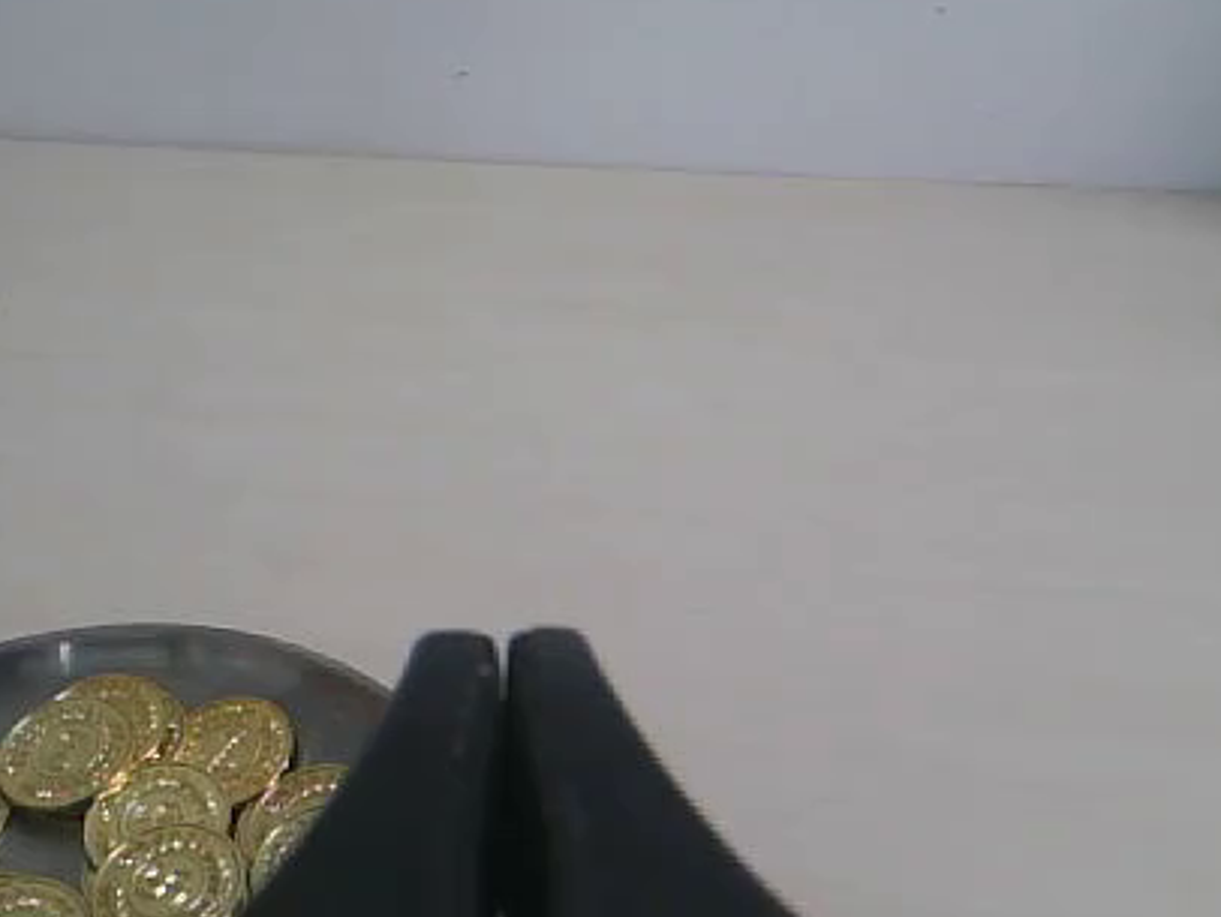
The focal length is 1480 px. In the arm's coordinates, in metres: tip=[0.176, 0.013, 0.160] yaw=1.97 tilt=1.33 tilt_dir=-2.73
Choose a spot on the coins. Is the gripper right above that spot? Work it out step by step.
Coins: pixel (103, 840)
Where the gripper would land: below the image
Gap right in the image: about -0.092 m
Gap up in the image: about 0.142 m
Image right, in the arm's axes = (cos(yaw), sin(yaw)) = (cos(1.97), sin(1.97)) = (-0.389, 0.921)
Image up, in the arm's axes = (-sin(yaw), cos(yaw)) = (-0.921, -0.389)
Move = gap right * image right + gap up * image up = -0.092 * (-0.389, 0.921) + 0.142 * (-0.921, -0.389) = (-0.095, -0.140) m
Goal = tip + move = (0.176, 0.013) + (-0.095, -0.140) = (0.081, -0.127) m
Distance to move = sqrt((-0.095)^2 + (-0.140)^2) = 0.169 m
Lined up (within 0.02 m)? 0.169 >= 0.02, so no
